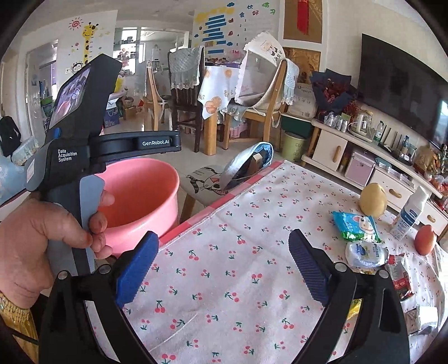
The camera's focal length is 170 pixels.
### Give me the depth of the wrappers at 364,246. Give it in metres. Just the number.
0.218

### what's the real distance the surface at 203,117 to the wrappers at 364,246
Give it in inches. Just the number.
52.4

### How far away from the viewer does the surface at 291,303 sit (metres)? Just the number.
0.168

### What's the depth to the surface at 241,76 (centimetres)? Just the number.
103.6

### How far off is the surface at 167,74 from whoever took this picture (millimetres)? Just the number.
1396

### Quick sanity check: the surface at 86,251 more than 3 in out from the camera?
yep

